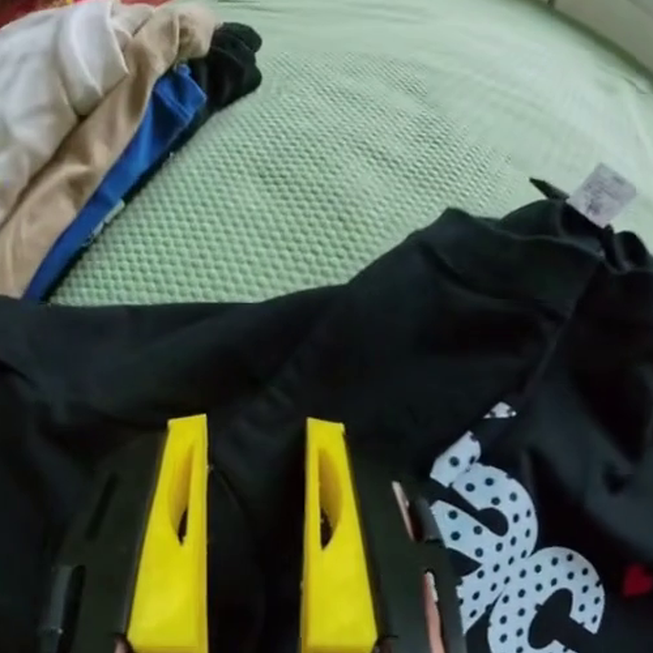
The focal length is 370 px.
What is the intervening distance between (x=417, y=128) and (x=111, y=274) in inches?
10.13

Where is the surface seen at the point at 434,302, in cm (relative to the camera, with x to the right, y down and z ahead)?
(5.3, -1.4, 18.4)

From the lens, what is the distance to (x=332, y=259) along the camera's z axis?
222 millimetres

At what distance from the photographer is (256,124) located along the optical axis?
0.276 metres

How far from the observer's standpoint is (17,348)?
0.140 m

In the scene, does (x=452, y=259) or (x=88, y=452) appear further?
(x=452, y=259)

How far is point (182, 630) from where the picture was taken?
45 mm

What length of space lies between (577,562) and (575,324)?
13.6cm

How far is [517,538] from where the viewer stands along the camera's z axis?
15.4 centimetres

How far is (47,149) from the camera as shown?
165mm

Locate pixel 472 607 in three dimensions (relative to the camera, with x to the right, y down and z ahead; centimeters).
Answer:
(7.9, 12.9, 13.7)

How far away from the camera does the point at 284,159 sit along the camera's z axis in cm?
25.9

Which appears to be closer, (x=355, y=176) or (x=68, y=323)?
(x=68, y=323)

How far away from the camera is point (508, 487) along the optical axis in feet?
0.543

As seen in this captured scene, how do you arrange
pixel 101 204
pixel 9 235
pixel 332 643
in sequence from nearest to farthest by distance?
pixel 332 643
pixel 9 235
pixel 101 204

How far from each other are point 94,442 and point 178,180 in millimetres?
188

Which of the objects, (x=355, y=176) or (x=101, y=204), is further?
(x=355, y=176)

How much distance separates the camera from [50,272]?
182 mm

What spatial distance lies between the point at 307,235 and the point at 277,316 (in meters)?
0.070

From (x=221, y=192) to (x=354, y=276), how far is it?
10.8cm

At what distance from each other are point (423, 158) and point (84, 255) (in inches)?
9.77

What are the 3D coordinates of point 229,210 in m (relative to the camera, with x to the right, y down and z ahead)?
(-0.060, -0.078, 0.234)

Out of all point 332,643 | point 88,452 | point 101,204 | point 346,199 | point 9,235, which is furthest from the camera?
point 346,199
